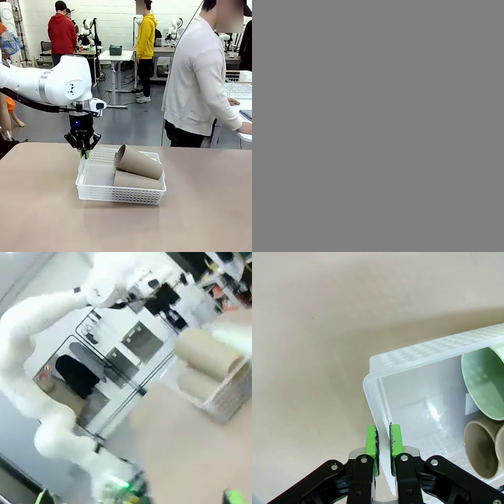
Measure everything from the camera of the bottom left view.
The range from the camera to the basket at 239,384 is 0.565 metres.
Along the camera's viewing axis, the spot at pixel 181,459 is 0.642 metres out.
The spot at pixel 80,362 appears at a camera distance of 4.129 metres.
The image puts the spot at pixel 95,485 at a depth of 1.065 metres.
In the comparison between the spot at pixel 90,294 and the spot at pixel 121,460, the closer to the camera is the spot at pixel 90,294.
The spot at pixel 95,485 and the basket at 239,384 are 0.713 metres apart.
